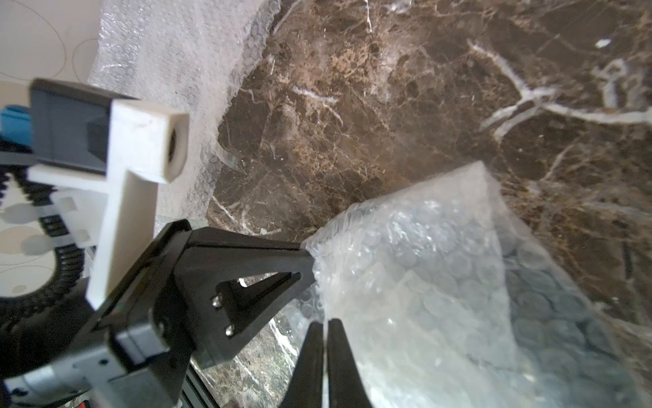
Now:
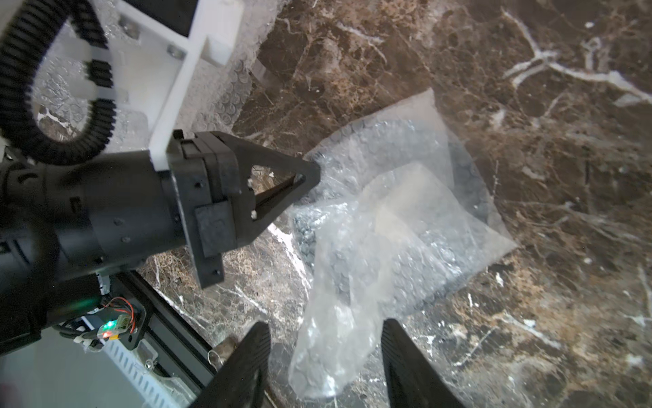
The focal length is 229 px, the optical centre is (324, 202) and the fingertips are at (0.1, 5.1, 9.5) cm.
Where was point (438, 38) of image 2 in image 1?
[395, 90]
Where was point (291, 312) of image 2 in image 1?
[279, 388]
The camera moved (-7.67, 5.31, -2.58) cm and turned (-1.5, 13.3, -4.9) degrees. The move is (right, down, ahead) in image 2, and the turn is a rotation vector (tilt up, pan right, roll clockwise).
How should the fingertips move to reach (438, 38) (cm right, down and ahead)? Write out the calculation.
In image 1: (395, 90)
Lens distortion: small
Without the rotation = (395, 90) rotated by (1.5, -13.3, 4.9) degrees = (349, 92)
Disparity in x = 349 - 438 = -89 px
Pixels from centre = 349 - 324 = 25 px
Depth = (focal length · move right - pixels from centre · move ahead) / disparity = (229 · (-7.67) - 25 · (-2.58)) / (-89) = (-1756.43 - (-64.5)) / (-89) = -1691.93 / (-89) = 19.0 cm
Right of the camera ≈ 9.5 cm
Down from the camera ≈ -12.7 cm
Offset = (right, down, depth) - fingertips = (9.5, -12.7, 19.0) - (0.1, 5.1, 9.5) = (9.4, -17.8, 9.5) cm
Between the fingers? no
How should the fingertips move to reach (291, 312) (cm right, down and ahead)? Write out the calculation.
In image 1: (279, 388)
Lens distortion: small
Without the rotation = (279, 388) rotated by (1.5, -13.3, 4.9) degrees = (205, 386)
Disparity in x = 205 - 291 = -86 px
Pixels from centre = 205 - 324 = -119 px
Depth = (focal length · move right - pixels from centre · move ahead) / disparity = (229 · (-7.67) - (-119) · (-2.58)) / (-86) = (-1756.43 - 307.02) / (-86) = -2063.45 / (-86) = 24.0 cm
Right of the camera ≈ -3.5 cm
Down from the camera ≈ 10.9 cm
Offset = (right, down, depth) - fingertips = (-3.5, 10.9, 24.0) - (0.1, 5.1, 9.5) = (-3.6, 5.8, 14.5) cm
Between the fingers? no
